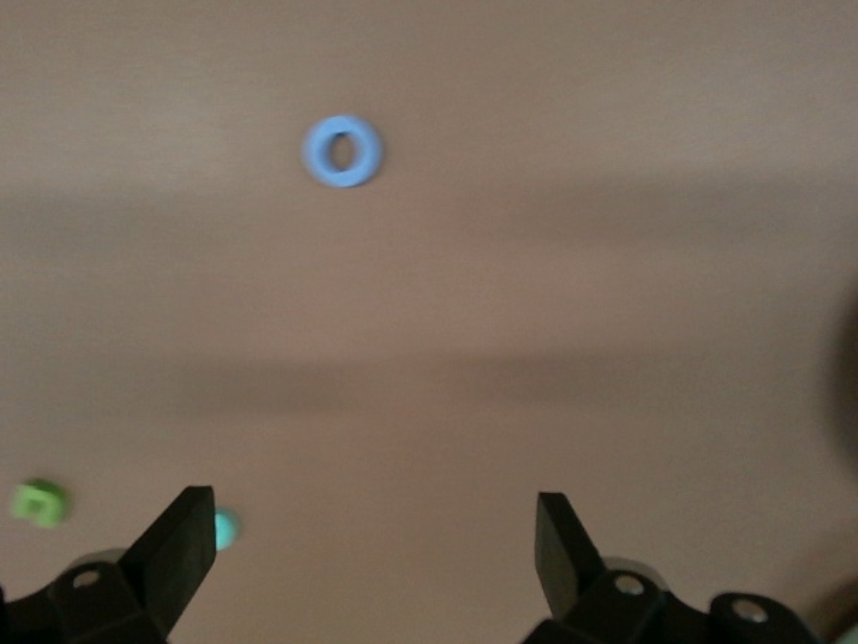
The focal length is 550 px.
Question: Does the end effector have to travel left to line up with the green letter at (40, 503)? (yes/no)
Answer: Yes

Question: Camera-to-green letter at (40, 503) range? Tell me briefly.
Answer: Roughly 31.7 cm from the viewpoint.

